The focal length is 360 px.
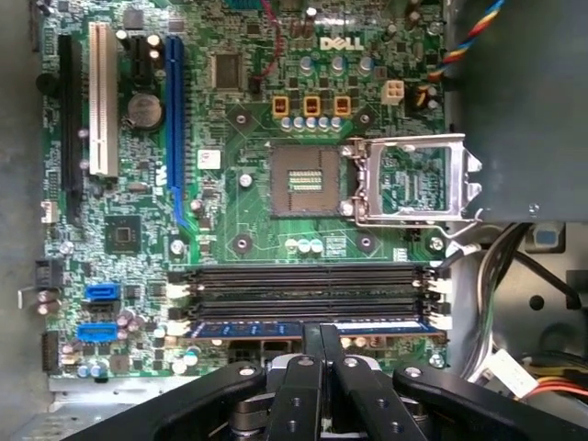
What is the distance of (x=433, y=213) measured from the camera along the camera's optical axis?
204mm

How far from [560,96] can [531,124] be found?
1.8cm

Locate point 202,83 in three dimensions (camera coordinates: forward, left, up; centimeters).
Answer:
(22.0, 5.6, 8.6)

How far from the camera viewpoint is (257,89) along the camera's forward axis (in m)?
0.206

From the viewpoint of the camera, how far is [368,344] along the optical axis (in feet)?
0.709

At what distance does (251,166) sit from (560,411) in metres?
0.219

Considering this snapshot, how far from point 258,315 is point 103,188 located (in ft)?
0.397

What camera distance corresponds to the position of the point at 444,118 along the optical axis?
223mm

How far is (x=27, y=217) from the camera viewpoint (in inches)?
8.12

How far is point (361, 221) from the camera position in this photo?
0.222 m

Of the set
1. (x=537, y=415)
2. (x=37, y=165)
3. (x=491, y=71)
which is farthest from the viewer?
(x=37, y=165)

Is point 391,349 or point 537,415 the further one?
point 391,349

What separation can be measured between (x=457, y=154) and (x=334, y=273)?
9.7 cm

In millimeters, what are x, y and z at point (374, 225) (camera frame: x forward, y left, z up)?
(217, -48, -1)

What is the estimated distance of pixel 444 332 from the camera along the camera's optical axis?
20.3 centimetres

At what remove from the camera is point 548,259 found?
0.235 m

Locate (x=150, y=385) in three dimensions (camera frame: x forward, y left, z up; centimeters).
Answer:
(23.1, 9.2, -10.3)

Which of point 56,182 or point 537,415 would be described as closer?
point 537,415

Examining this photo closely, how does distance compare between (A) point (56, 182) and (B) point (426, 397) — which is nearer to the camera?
(B) point (426, 397)

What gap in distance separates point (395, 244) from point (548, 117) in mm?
103

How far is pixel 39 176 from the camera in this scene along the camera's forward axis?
0.709 ft

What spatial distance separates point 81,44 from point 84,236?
0.375 feet

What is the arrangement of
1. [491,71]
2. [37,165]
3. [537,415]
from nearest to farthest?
[537,415], [491,71], [37,165]
